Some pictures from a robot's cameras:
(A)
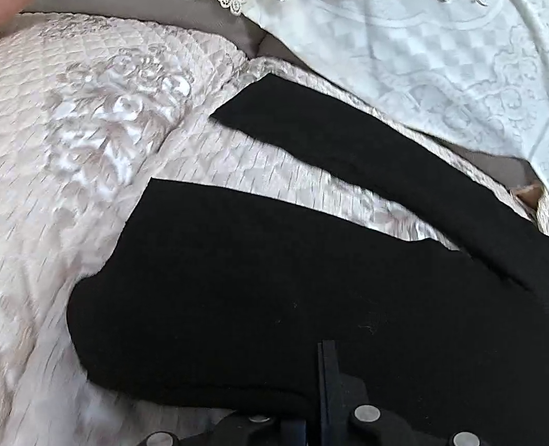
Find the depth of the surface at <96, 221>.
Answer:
That's 195 millimeters.
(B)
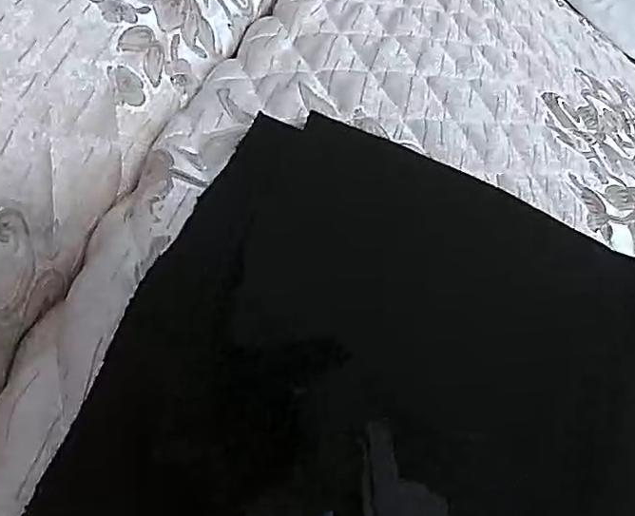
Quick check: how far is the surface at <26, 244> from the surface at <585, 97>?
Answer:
It's about 321 millimeters.
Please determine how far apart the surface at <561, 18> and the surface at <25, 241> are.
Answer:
Around 414 millimeters, point to point.
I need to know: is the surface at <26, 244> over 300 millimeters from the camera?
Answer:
no
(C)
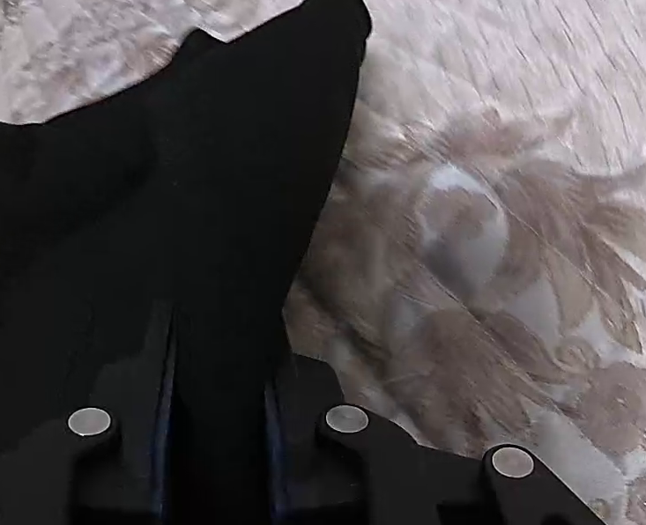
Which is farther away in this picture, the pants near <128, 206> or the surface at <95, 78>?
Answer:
The surface at <95, 78> is the farther one.
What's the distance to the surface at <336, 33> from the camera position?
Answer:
The surface at <336, 33> sits about 168 millimeters away.
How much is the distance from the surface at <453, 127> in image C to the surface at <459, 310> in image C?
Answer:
My estimate is 65 millimeters.
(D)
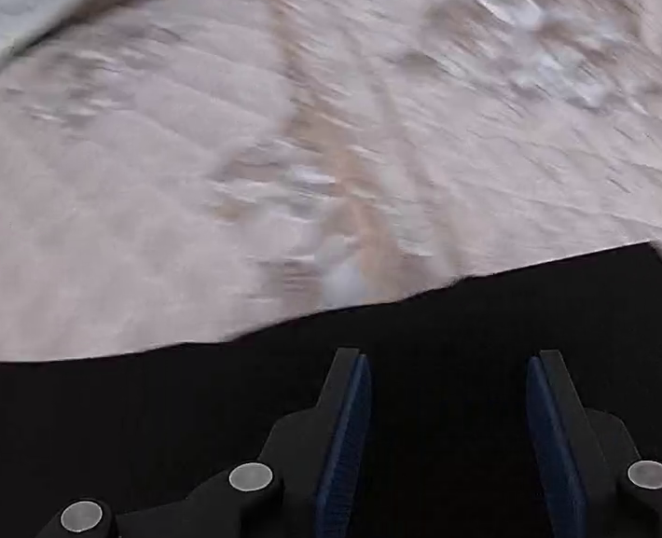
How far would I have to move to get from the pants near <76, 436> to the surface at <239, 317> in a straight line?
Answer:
Close to 71 millimeters.
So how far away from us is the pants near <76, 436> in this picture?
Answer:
165 millimeters, roughly.
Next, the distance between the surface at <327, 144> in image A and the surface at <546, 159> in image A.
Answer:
That's roughly 440 millimeters.
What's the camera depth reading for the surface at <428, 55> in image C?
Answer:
Roughly 198 millimeters from the viewpoint.
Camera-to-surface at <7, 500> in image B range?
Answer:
Around 106 millimeters.
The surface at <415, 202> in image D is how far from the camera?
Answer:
About 207 millimeters.
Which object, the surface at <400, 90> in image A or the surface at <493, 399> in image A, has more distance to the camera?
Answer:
My answer is the surface at <400, 90> in image A.
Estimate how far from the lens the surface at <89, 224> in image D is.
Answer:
The surface at <89, 224> in image D sits about 253 millimeters away.
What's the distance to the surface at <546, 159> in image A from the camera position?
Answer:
The camera is 412 millimeters from the surface at <546, 159> in image A.
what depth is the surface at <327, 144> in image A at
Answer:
Roughly 299 millimeters.
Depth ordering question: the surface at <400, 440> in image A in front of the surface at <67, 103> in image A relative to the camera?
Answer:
yes
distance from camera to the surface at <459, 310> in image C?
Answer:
I'd say 148 millimeters.
